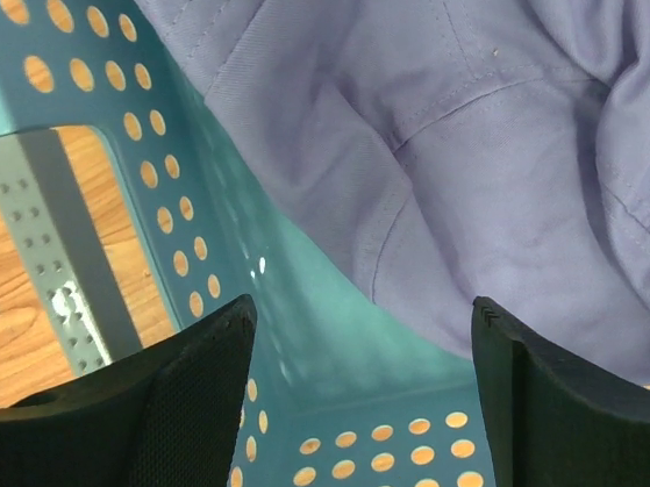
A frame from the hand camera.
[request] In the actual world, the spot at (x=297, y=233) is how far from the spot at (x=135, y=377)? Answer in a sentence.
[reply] It comes to 0.115m.
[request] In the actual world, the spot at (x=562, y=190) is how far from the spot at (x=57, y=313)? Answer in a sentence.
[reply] It comes to 0.163m.
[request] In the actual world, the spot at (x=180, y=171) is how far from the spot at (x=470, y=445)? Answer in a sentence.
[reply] It comes to 0.142m.
